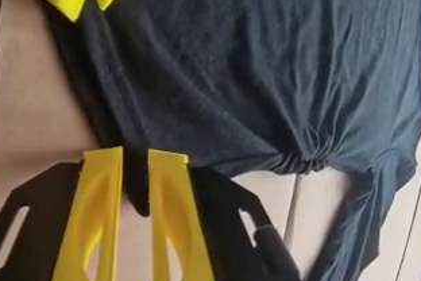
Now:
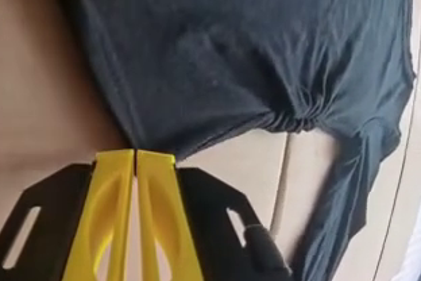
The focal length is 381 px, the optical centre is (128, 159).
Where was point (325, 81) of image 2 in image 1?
[336, 120]
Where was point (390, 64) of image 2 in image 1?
[406, 93]
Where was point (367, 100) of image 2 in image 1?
[381, 133]
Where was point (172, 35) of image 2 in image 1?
[178, 89]
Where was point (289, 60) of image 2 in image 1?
[299, 101]
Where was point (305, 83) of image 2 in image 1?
[315, 123]
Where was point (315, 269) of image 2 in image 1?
out of view
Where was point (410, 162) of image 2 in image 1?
out of view
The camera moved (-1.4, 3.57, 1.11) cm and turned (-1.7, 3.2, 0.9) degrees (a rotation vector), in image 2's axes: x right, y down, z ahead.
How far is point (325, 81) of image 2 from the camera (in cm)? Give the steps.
Match in image 1: (336, 120)
Lens distortion: too large to triangulate
Estimated depth ≈ 49.0 cm
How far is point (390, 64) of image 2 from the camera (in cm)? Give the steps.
Match in image 1: (406, 93)
Lens distortion: too large to triangulate
Estimated depth ≈ 69.0 cm
